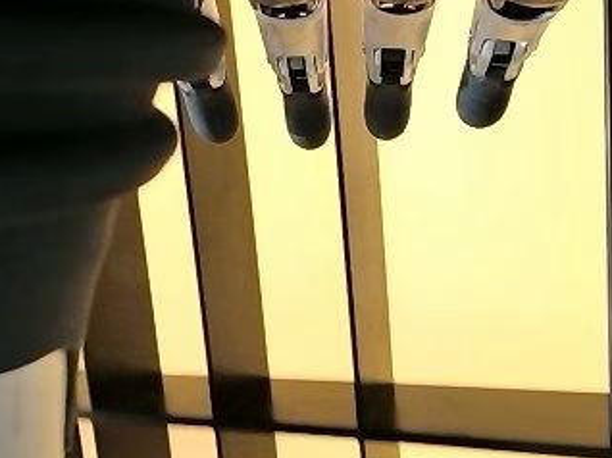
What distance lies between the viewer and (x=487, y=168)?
0.696m

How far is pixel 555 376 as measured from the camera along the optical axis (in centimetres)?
68.8

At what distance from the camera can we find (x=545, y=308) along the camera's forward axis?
68.7 centimetres

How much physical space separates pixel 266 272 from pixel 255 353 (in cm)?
11.1

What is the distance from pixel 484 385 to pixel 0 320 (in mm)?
722

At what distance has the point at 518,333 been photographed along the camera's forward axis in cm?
69.9

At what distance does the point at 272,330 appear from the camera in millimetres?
800

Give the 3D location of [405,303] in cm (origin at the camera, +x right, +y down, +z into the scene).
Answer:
(12.3, 9.2, 74.3)

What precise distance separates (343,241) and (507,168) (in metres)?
0.205

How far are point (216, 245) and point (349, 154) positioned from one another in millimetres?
208

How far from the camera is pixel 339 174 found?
0.748m

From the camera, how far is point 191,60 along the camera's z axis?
2.66 inches

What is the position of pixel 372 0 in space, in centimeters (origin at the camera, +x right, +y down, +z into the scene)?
(1.5, -5.0, 14.2)

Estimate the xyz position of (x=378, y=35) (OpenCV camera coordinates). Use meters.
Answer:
(0.017, -0.046, 0.154)

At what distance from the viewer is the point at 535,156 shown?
68.0 centimetres

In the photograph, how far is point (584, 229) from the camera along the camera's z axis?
2.199 ft
